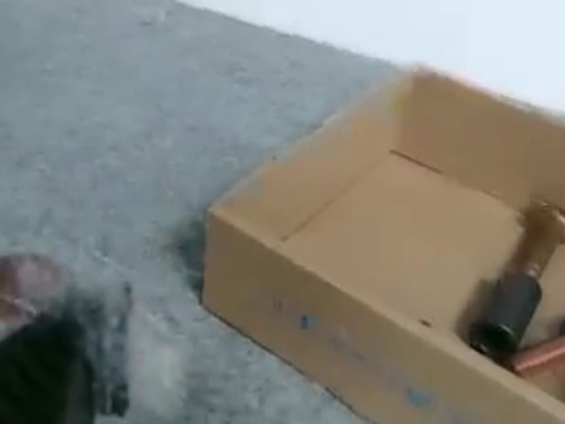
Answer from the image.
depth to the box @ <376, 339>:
27.8 centimeters
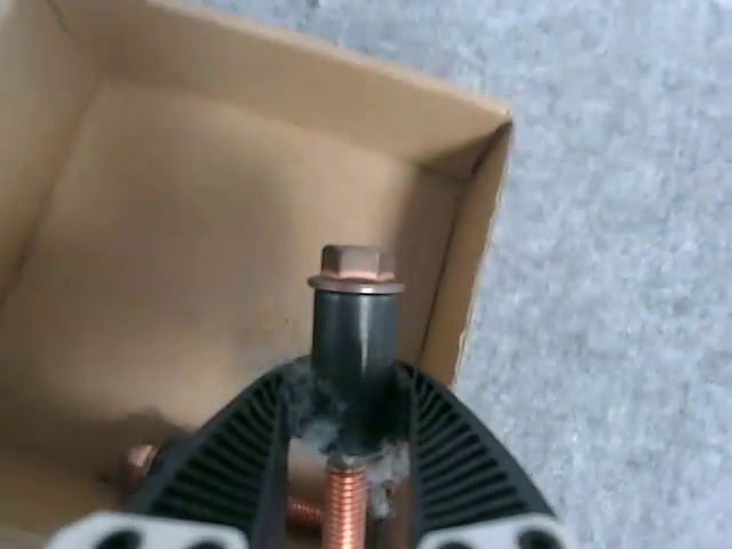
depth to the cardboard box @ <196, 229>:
20.6 centimeters
